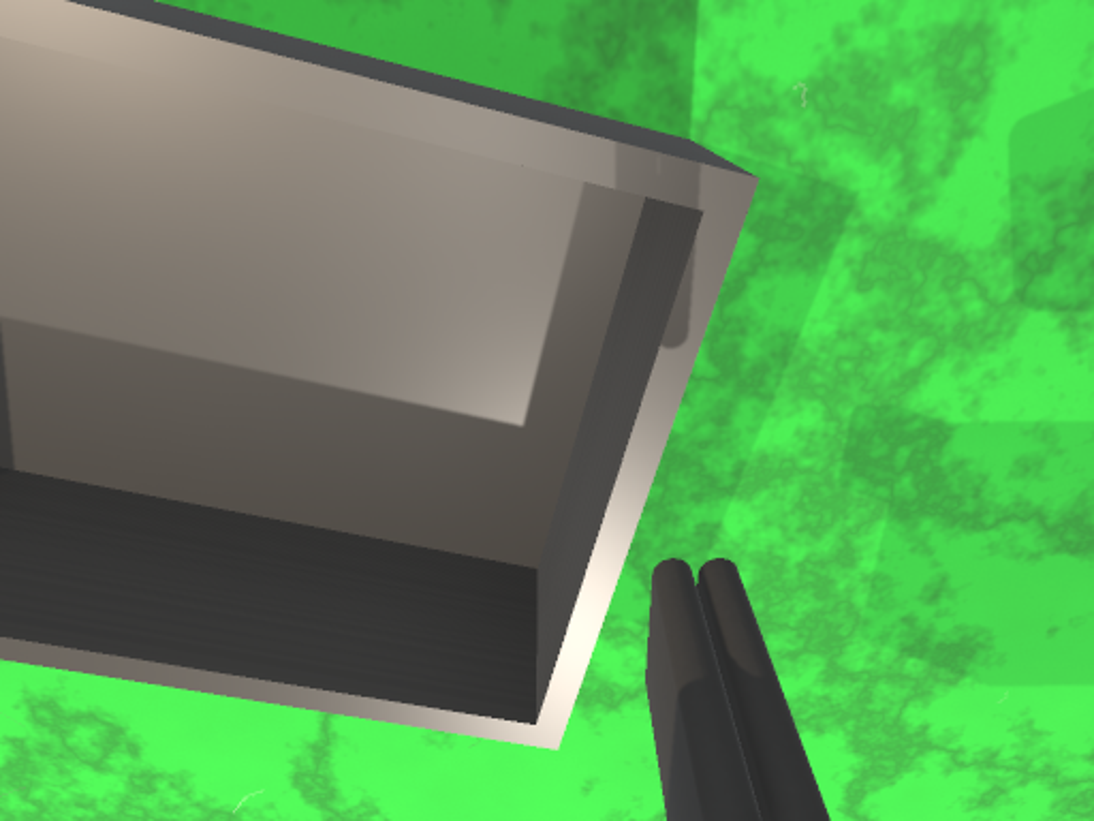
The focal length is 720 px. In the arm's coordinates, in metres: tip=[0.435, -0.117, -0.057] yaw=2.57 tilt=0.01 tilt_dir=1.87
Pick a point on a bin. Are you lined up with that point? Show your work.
Bin: pixel (330, 366)
Where the gripper would land: (651, 479)
Gap right in the picture ≈ -0.068 m
Gap up in the picture ≈ 0.001 m
Picture right, in the arm's axes = (cos(yaw), sin(yaw)) = (cos(2.57), sin(2.57)) = (-0.841, 0.541)
Picture up, in the arm's axes = (-sin(yaw), cos(yaw)) = (-0.541, -0.841)
Move = gap right × picture right + gap up × picture up = -0.068 × (-0.841, 0.541) + 0.001 × (-0.541, -0.841) = (0.057, -0.038) m
New position = tip + move = (0.435, -0.117) + (0.057, -0.038) = (0.492, -0.155) m
Distance to move = √(0.057² + (-0.038)²) = 0.069 m
Lined up (within 0.02 m)? 0.069 ≥ 0.02, so no
